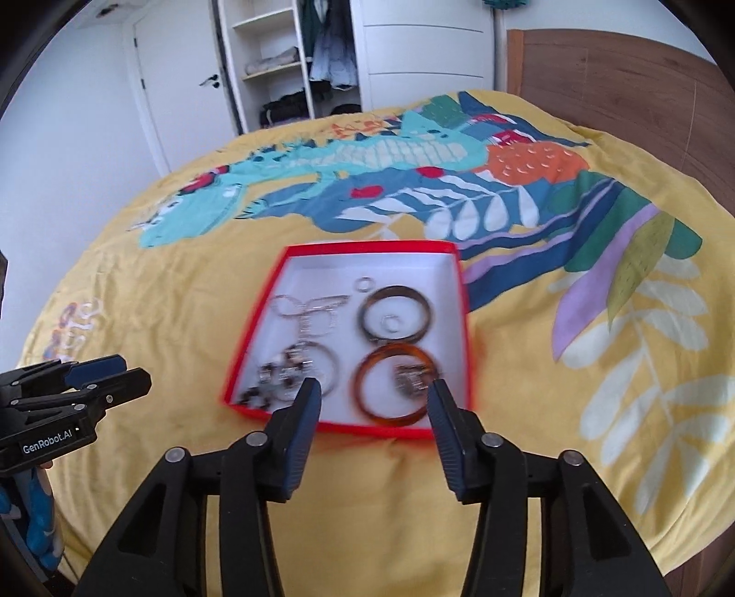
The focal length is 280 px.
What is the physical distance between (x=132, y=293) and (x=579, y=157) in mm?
850

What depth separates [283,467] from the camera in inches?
2.55

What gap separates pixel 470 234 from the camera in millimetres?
356

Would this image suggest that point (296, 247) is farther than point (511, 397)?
Yes

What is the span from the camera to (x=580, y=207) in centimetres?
31.7

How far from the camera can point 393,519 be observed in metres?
0.168

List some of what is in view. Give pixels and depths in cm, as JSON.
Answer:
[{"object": "red jewelry box", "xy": [462, 322], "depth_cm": 24.7}]

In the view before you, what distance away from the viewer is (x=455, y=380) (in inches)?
8.89

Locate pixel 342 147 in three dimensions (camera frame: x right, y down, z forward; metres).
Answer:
(-0.087, -0.451, 0.674)

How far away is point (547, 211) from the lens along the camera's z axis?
353 mm

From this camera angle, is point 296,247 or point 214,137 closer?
point 296,247

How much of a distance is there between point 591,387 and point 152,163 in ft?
9.541

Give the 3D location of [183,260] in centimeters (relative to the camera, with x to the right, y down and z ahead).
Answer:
(-33.6, -9.3, 41.3)

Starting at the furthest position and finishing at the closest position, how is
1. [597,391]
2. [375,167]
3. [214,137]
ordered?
[214,137], [375,167], [597,391]

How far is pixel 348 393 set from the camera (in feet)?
0.795

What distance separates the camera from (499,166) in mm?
477

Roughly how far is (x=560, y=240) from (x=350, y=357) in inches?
12.44

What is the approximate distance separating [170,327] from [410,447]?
13.46 inches
